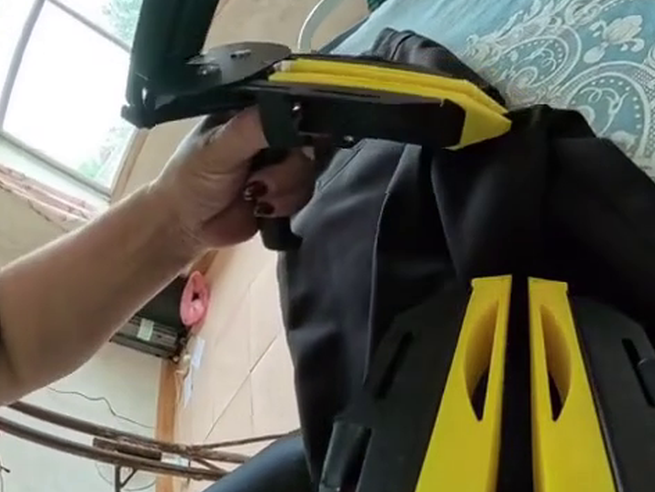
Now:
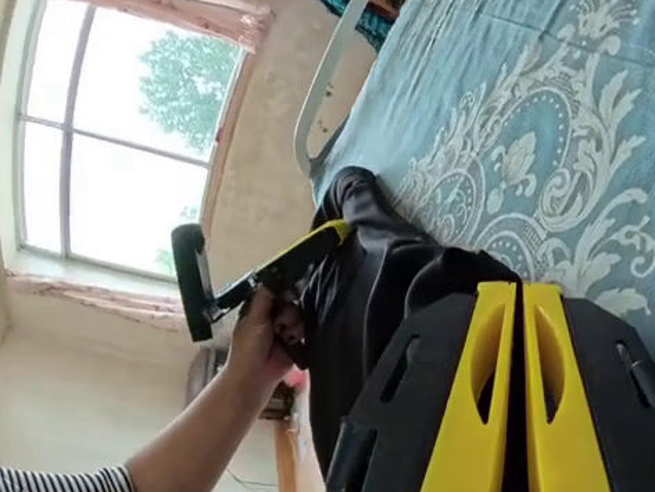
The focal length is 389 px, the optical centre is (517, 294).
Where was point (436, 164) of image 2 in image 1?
[510, 36]
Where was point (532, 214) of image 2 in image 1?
[641, 61]
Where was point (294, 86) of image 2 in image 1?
[277, 12]
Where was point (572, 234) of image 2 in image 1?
out of view
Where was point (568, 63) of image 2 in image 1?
out of view
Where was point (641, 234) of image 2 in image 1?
out of view
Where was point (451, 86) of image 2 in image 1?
out of view
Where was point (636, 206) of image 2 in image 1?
out of view
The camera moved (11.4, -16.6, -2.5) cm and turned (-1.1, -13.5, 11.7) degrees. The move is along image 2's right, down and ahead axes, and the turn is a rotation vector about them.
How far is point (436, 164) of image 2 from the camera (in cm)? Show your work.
In image 1: (510, 36)
Lens distortion: too large to triangulate
Depth ≈ 41.8 cm
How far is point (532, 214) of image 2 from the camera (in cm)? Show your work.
In image 1: (641, 61)
Lens distortion: too large to triangulate
Depth ≈ 27.8 cm
